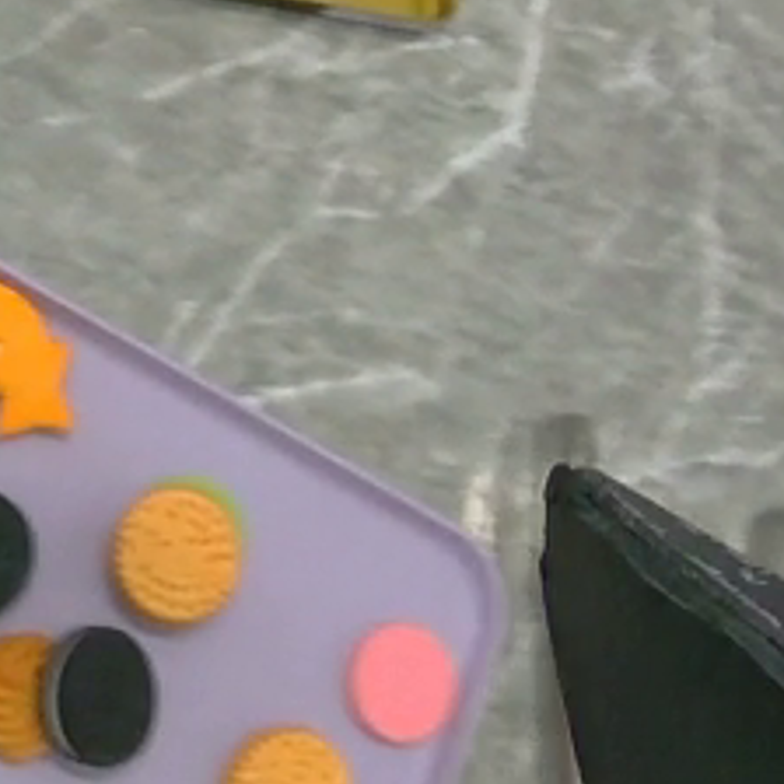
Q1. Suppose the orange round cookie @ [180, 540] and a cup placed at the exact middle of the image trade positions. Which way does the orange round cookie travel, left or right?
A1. right

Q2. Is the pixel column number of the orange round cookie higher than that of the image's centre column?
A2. no

